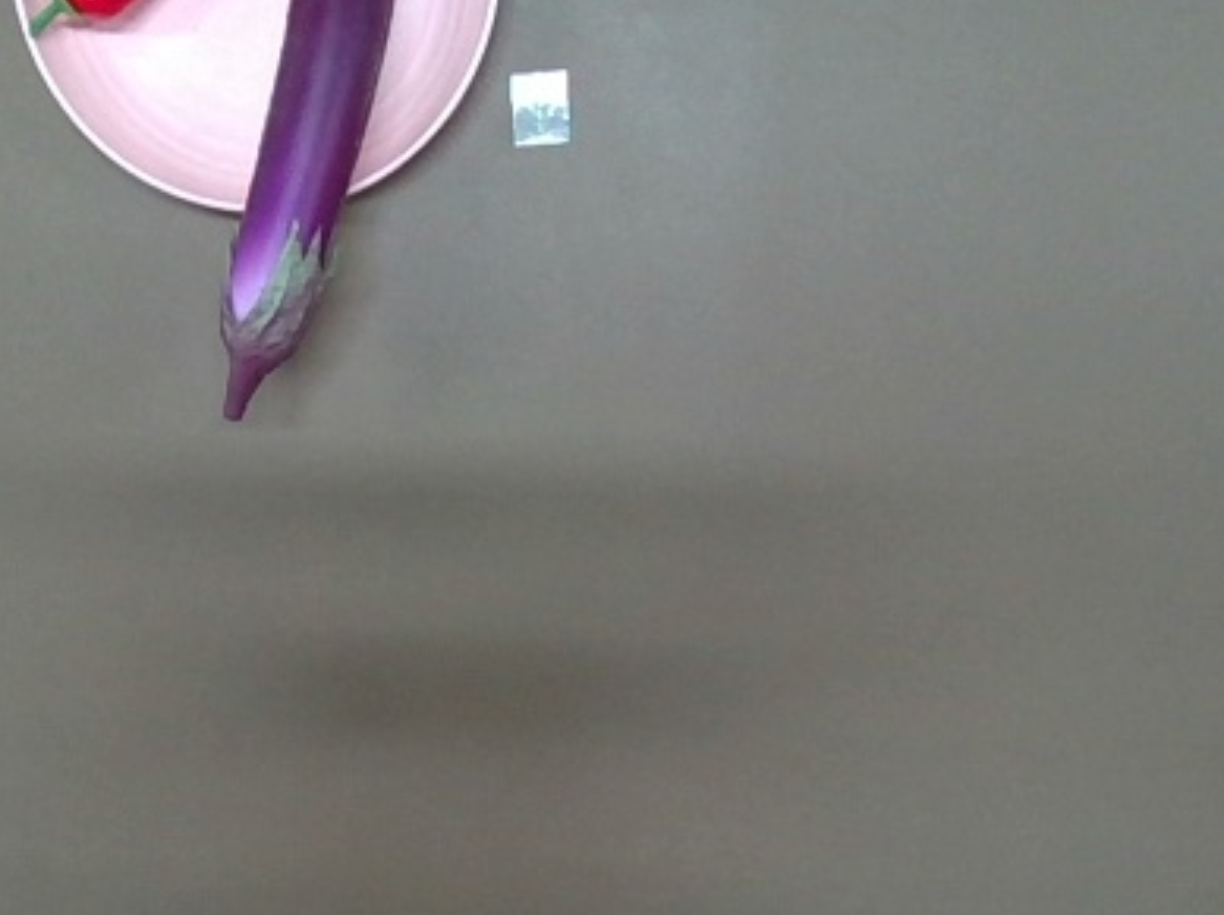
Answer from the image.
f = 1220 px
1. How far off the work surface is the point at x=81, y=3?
Approx. 2.8 cm
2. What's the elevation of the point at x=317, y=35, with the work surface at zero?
Approx. 5.8 cm
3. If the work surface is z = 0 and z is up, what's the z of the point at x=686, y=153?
Approx. 0.0 cm
